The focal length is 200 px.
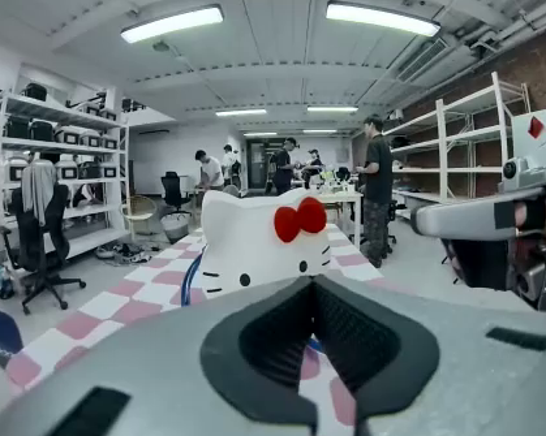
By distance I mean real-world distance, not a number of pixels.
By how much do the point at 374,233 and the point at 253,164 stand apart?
4.164m

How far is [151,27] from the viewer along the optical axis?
4.350ft

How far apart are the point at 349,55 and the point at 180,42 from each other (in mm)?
2634

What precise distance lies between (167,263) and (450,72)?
398.3 centimetres

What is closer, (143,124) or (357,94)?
(357,94)

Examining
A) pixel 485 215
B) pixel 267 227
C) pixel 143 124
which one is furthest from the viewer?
pixel 143 124

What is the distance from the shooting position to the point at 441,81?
208.4 cm

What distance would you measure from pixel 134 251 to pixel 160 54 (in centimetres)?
295.1

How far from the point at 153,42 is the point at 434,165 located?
5170 millimetres

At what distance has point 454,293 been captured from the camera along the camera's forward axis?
1.262 m

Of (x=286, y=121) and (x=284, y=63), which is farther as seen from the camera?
(x=286, y=121)

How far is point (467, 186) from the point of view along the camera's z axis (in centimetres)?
209.9

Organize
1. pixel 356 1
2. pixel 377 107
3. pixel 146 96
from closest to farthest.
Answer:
pixel 356 1 < pixel 146 96 < pixel 377 107

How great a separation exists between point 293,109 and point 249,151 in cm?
167.9

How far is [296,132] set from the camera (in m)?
4.895

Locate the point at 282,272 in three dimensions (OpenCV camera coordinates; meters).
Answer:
(0.014, 0.091, 0.327)

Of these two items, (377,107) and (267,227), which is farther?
(377,107)

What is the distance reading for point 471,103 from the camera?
4.564ft

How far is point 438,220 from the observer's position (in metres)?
0.109

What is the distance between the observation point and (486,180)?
1716 mm

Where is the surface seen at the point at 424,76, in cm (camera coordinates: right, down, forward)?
(241.9, -226.0, 206.9)

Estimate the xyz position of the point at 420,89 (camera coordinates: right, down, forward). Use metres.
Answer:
(2.959, -2.566, 2.740)

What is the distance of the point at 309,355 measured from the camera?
242mm
